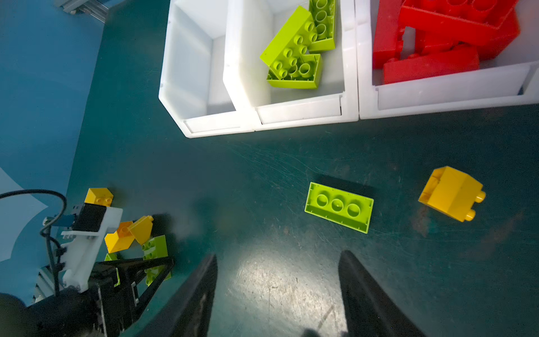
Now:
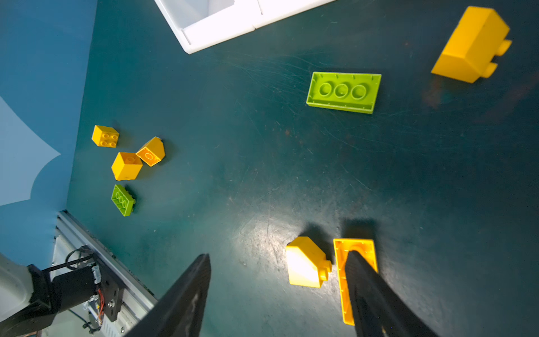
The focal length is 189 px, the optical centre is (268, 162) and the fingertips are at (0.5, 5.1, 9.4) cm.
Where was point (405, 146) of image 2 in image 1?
[399, 267]
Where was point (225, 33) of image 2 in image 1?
[226, 129]
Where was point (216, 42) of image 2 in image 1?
[216, 134]
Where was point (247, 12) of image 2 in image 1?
[247, 119]
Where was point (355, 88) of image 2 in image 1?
[350, 206]
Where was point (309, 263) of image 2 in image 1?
out of view
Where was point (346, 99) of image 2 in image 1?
[342, 215]
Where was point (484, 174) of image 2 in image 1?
[472, 311]
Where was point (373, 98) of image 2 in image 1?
[367, 220]
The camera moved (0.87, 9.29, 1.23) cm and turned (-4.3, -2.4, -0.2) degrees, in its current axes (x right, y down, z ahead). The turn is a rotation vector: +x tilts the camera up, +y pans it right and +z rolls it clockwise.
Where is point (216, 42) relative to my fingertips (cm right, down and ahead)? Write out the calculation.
Match in image 1: (216, 134)
Lens distortion: small, but non-square pixels can throw off triangulation
Estimated depth ~ 25.4 cm
Right of the camera ~ -7.0 cm
Down from the camera ~ -15.0 cm
Offset = (right, down, depth) - fingertips = (-7.0, -15.0, 25.4) - (0.5, 5.1, 9.4) = (-7.5, -20.1, 16.0) cm
Between the fingers? no
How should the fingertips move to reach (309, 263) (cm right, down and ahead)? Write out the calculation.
Match in image 1: out of view, so can't triangulate
Estimated depth ~ 16.9 cm
Right of the camera ~ 3.7 cm
Down from the camera ~ 8.4 cm
Offset = (right, down, depth) - fingertips = (3.7, 8.4, 16.9) - (0.5, 5.1, 9.4) = (3.2, 3.3, 7.5) cm
Between the fingers? no
